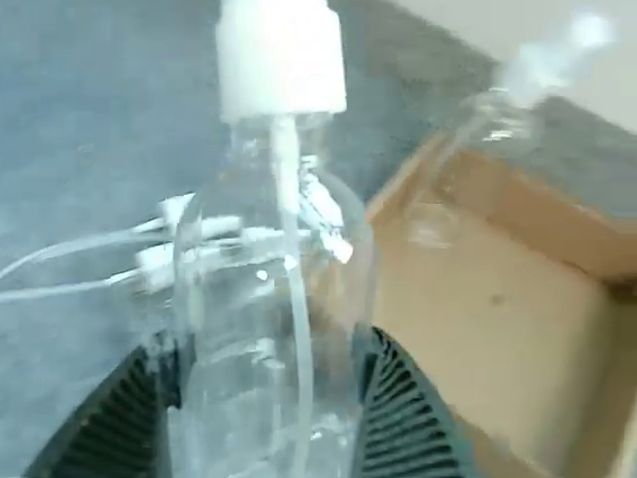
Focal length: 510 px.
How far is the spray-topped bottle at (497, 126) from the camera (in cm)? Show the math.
True size ≈ 14.9 cm
Opposite edges: (406, 232), (595, 14)
Size in the image = √((595 − 406)² + (232 − 14)²) = 289 px
Depth = focal length × true size / size in the image = 510 × 14.9 / 289 = 26.3 cm
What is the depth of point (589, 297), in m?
0.300
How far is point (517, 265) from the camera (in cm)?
30.9
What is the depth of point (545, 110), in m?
0.406
